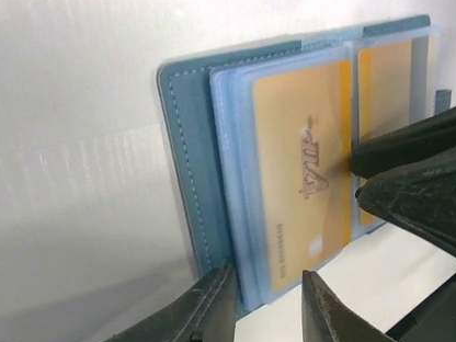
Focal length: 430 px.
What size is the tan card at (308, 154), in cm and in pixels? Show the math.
Real size ≈ 8.4 cm
Edges: (301, 71), (318, 265)
Size in pixels = sqrt((318 - 301)^2 + (265 - 71)^2) = 195 px
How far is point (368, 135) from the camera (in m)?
0.20
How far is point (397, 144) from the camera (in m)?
0.18
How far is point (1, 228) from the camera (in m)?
0.11
